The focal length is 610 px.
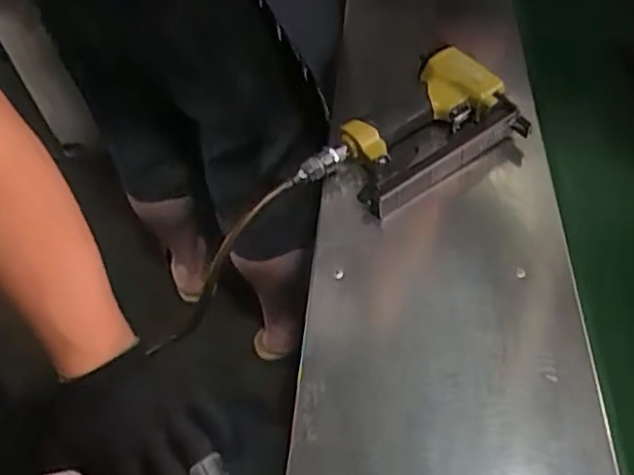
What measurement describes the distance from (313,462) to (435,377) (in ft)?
0.33

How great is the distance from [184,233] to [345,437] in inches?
33.21

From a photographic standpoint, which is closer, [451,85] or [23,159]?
[23,159]

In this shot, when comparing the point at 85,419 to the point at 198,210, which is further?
the point at 198,210

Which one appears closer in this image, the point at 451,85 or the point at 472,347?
the point at 472,347

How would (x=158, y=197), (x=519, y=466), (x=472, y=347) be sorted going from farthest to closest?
1. (x=158, y=197)
2. (x=472, y=347)
3. (x=519, y=466)

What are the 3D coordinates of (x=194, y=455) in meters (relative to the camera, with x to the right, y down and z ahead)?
(-0.083, 0.154, 0.466)

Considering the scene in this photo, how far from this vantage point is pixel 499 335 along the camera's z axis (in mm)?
459

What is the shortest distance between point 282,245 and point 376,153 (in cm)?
42.4

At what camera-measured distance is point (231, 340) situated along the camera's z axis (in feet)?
4.23

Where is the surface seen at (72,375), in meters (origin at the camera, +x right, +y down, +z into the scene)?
(-0.174, 0.100, 0.495)

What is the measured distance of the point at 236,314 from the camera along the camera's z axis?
130.0 centimetres

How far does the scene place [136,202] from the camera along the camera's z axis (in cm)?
110.4

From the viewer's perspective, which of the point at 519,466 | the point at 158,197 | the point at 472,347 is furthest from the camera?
the point at 158,197

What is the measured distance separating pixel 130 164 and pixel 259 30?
1.470ft

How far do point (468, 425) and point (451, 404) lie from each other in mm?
19

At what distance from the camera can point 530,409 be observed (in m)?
0.42

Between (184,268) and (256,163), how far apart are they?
0.52m

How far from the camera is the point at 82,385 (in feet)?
1.62

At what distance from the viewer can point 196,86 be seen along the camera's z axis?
811 mm

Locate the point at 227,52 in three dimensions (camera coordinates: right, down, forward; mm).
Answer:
(-101, -220, 745)

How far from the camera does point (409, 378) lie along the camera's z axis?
44.6 centimetres

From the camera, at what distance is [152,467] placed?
0.47m
